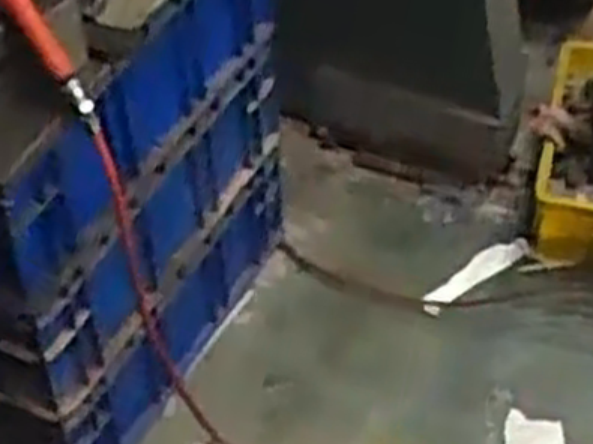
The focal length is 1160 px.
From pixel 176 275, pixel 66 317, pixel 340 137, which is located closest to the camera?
pixel 66 317

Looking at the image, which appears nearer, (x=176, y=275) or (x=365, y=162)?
(x=176, y=275)

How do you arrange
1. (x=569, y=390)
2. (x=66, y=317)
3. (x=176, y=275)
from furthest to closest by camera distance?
(x=569, y=390) > (x=176, y=275) > (x=66, y=317)

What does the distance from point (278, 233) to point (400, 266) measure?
17.0 centimetres

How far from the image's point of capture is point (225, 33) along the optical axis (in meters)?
1.27

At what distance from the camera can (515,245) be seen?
5.006 feet

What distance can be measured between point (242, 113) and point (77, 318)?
353 millimetres

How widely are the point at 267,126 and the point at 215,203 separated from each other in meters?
0.13

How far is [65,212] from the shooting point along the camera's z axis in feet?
3.38

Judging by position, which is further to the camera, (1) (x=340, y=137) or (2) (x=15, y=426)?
(1) (x=340, y=137)

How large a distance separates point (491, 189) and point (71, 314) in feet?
2.38

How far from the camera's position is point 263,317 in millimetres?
1503

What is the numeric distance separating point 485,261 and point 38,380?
24.85 inches

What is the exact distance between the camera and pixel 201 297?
4.700ft

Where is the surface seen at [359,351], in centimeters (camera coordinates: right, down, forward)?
(8.0, 16.5, 148.0)

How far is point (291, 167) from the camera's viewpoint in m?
1.72

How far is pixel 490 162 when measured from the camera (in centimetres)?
166.2

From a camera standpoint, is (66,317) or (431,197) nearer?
(66,317)

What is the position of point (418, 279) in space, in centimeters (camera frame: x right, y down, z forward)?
(16.1, 7.6, 153.4)

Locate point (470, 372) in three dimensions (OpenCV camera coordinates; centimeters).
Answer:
(22.0, 19.1, 147.4)

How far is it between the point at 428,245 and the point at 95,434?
591 millimetres

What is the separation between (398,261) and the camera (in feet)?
5.12

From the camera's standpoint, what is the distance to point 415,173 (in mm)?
1646
